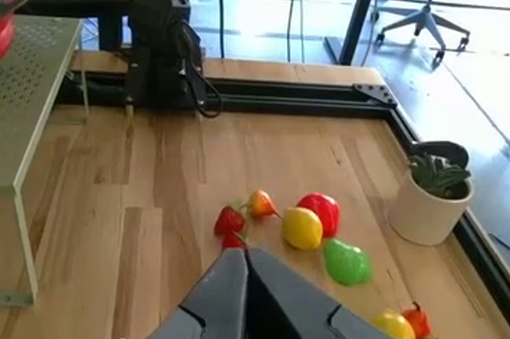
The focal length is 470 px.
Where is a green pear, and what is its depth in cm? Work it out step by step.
Position in the image: (348, 265)
Edge pixels: (325, 262), (369, 262)
Apparent size = 369 - 325 = 44 px
Physical size ≈ 4.7 cm
Distance from the camera = focal length * physical size / apparent size = 470 * 4.7 / 44 = 50.2 cm
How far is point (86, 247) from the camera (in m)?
0.51
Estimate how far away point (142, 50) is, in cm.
70.2
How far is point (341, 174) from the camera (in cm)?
64.4
